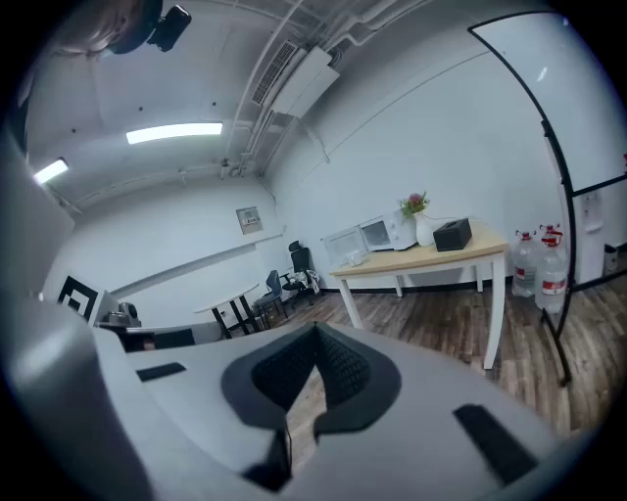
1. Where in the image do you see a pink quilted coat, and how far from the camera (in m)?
no pink quilted coat visible
2. Point to the microwave, then give the depth in m.
(377,236), 1.14 m
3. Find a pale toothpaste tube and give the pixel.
pale toothpaste tube not found
